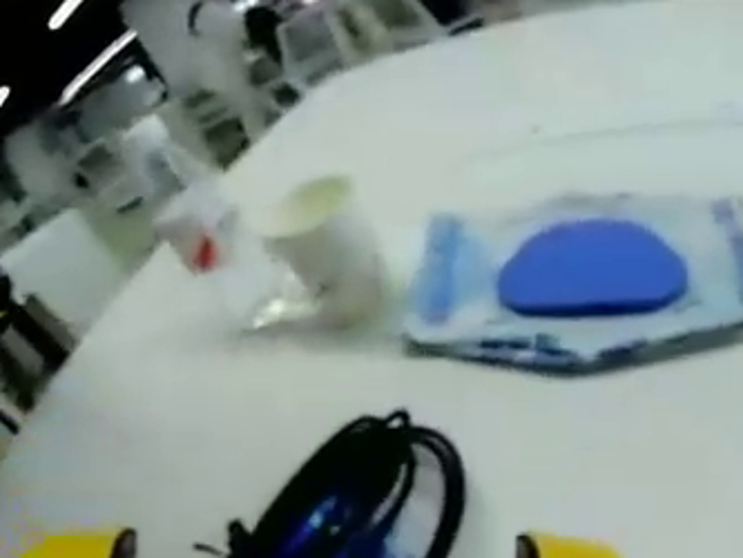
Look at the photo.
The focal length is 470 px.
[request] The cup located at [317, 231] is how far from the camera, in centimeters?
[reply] Depth: 26.1 cm.
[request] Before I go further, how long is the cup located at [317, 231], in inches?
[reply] That's around 3.8 in.
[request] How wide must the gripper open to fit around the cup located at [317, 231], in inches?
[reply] Just about 2.1 in.
